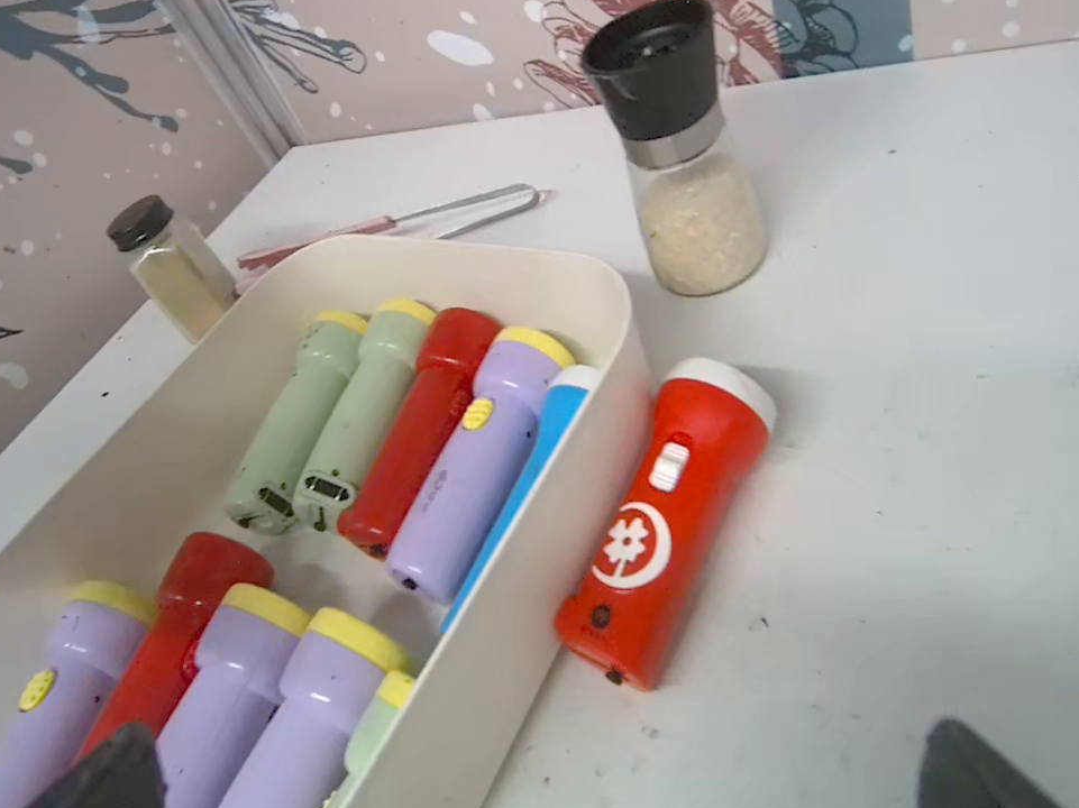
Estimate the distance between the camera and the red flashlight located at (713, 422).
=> 29.2 centimeters
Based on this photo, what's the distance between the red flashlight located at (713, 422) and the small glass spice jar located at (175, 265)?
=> 40.2 centimeters
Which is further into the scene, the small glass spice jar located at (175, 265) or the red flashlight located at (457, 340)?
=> the small glass spice jar
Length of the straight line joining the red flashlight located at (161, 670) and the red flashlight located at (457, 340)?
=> 18.7 centimeters
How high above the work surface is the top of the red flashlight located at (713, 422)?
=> 4.7 centimeters
